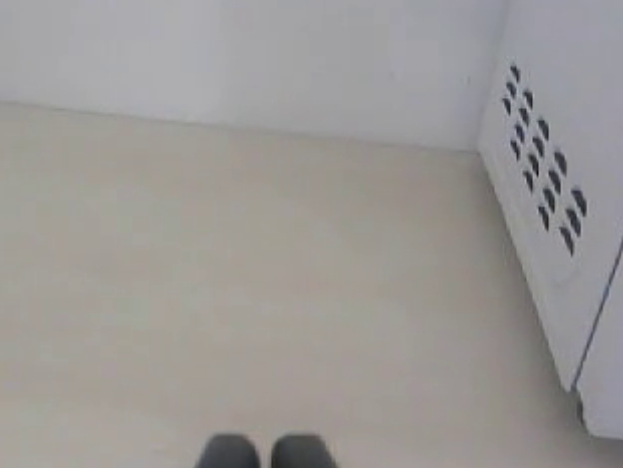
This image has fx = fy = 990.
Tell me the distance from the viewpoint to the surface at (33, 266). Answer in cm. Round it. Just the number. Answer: 50
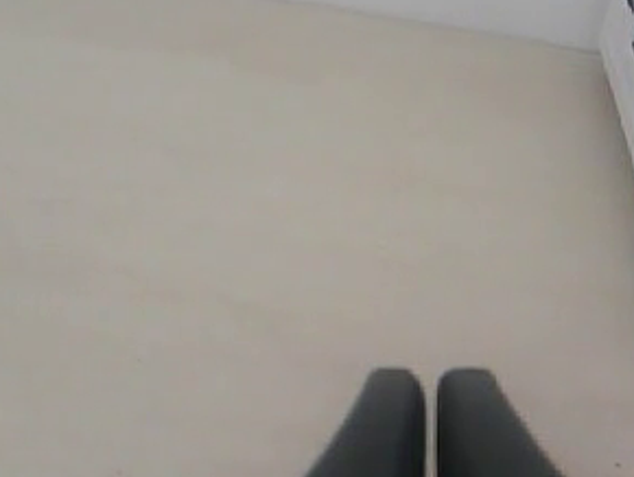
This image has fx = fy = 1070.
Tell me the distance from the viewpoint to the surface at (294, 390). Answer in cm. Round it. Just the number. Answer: 40
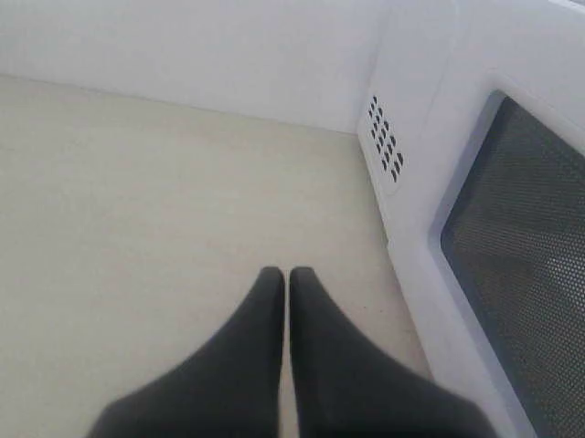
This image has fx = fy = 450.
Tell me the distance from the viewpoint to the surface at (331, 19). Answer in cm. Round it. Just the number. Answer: 58
